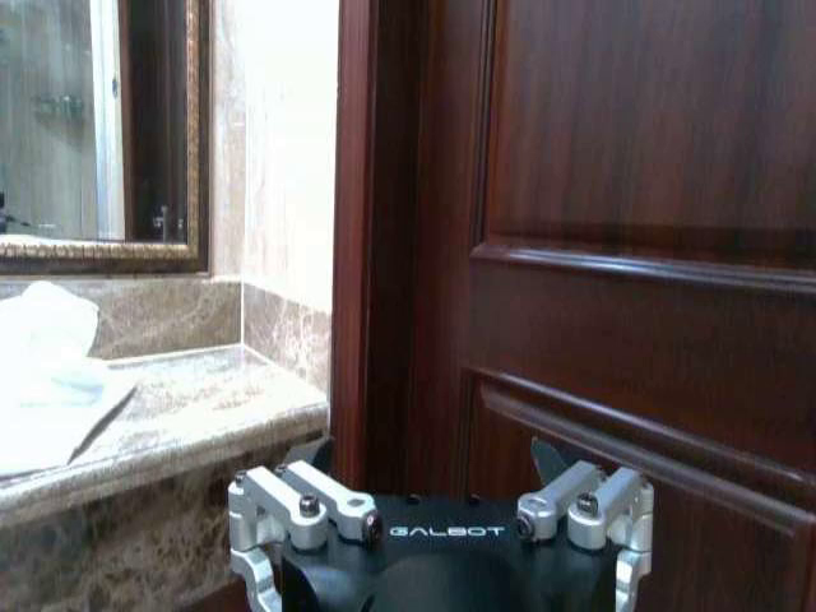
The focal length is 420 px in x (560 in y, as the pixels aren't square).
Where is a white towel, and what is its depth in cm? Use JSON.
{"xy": [58, 392], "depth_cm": 51.8}
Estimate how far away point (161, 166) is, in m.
1.714
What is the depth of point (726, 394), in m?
0.410
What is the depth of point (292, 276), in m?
0.812
